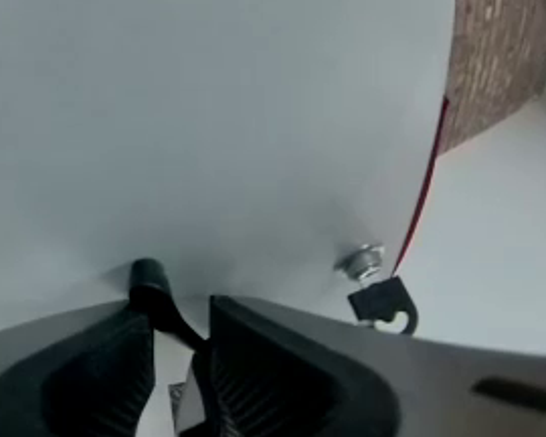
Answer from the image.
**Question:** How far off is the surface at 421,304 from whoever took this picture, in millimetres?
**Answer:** 1286mm

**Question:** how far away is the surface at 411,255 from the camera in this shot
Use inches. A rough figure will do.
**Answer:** 55in

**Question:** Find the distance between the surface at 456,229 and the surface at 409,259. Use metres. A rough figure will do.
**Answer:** 0.27m

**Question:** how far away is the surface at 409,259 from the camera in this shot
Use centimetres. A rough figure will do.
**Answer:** 138cm

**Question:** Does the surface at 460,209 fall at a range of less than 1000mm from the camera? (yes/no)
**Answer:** no

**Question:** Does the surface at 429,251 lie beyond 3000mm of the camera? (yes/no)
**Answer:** no

